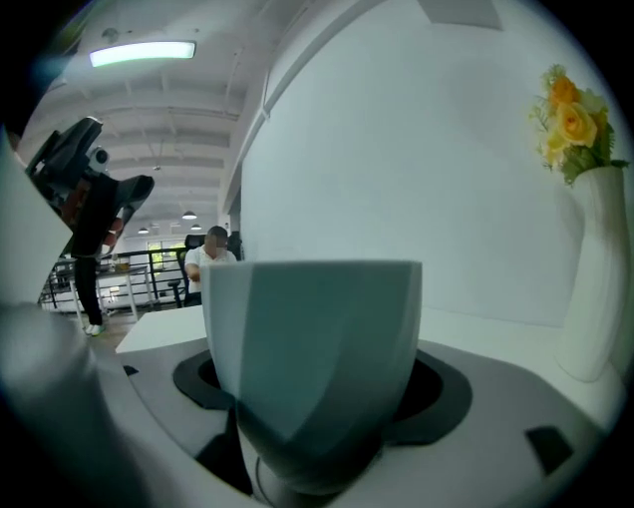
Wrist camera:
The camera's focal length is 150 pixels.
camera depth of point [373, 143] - 375 millimetres
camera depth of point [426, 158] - 272 millimetres
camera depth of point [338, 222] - 519 millimetres
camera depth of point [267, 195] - 1047 millimetres
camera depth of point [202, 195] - 4586 millimetres
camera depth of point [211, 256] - 1105 millimetres
